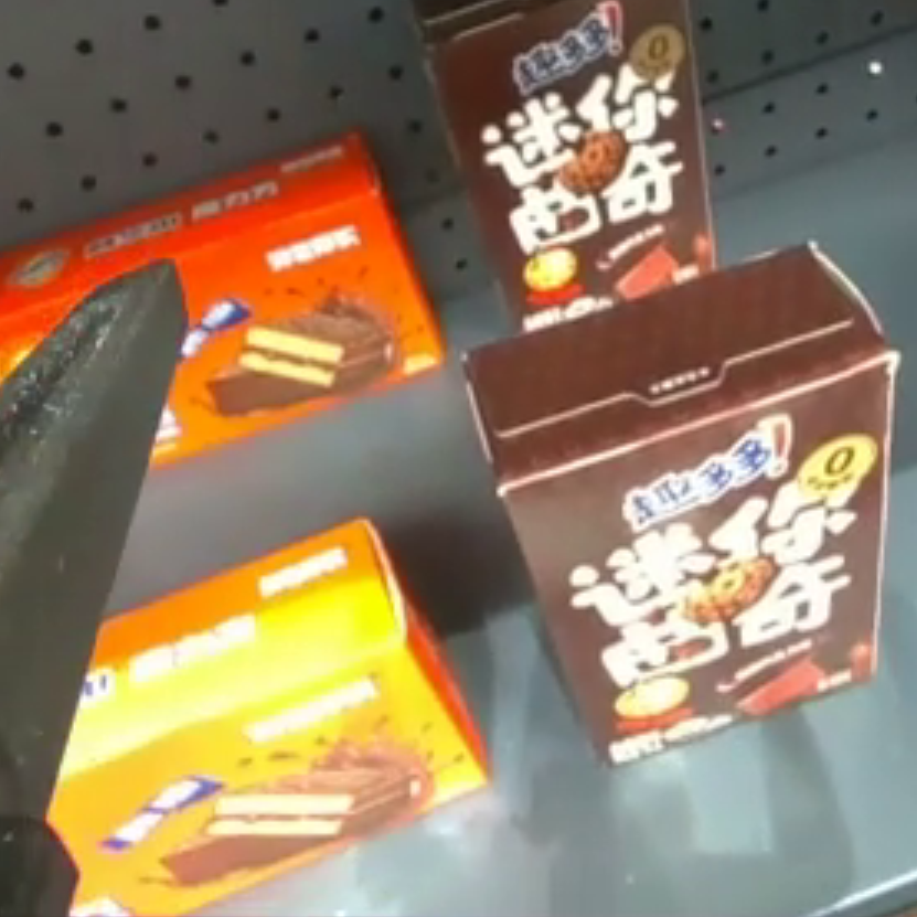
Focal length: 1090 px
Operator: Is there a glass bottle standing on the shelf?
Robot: No
Operator: How wide is the brown cookie box at pixel x=693, y=514 where the fingers would close on it, in cm? Return JSON.
Robot: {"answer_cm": 8.9}
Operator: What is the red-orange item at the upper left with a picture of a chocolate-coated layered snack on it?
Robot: A snack box
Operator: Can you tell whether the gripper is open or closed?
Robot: Unclear, only one finger is clearly visible
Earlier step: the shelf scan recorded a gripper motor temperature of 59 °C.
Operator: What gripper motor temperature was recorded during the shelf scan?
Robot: 59 °C
